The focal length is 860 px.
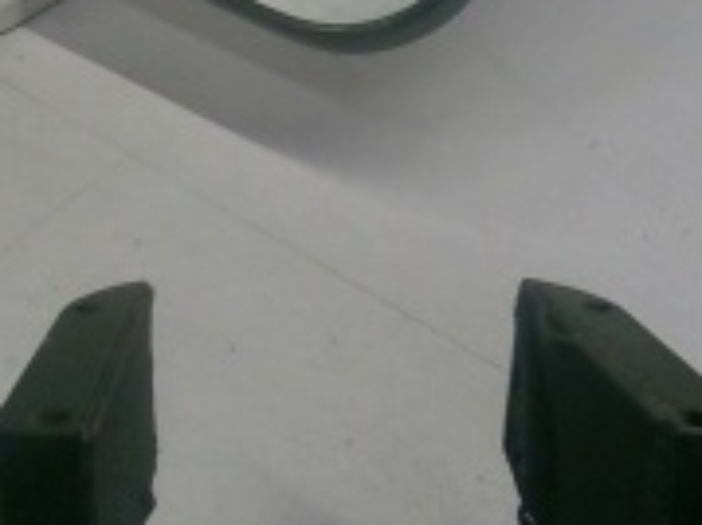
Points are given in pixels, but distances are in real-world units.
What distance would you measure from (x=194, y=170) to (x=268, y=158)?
0.017 meters

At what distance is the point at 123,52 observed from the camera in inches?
8.61

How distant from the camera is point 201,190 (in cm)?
18.9

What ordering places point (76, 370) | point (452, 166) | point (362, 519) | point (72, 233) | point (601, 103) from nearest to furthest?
1. point (76, 370)
2. point (362, 519)
3. point (72, 233)
4. point (452, 166)
5. point (601, 103)

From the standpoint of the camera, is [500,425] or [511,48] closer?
[500,425]

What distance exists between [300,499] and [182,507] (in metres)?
0.020

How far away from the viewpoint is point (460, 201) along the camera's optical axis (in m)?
0.194

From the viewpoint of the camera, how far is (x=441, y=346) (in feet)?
0.549

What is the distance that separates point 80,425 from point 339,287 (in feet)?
0.353

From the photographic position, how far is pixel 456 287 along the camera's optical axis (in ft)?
0.583

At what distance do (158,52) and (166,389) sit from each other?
10.3 cm

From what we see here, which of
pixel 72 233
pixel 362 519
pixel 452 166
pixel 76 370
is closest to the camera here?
pixel 76 370

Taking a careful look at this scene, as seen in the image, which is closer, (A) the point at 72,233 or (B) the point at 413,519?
(B) the point at 413,519

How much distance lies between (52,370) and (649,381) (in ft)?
0.180

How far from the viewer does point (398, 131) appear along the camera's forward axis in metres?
0.208

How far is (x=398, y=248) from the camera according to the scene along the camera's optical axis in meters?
0.183

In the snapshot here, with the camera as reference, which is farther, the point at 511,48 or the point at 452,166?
the point at 511,48

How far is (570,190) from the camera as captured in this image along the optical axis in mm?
201

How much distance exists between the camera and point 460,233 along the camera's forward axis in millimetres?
188

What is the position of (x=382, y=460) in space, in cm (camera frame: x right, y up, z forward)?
(0.5, -3.5, 15.0)

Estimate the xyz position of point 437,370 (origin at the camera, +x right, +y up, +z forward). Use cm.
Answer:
(1.6, -2.1, 16.4)

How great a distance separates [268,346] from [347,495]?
0.034 metres

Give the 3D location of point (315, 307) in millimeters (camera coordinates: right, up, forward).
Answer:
(-7, -9, 170)
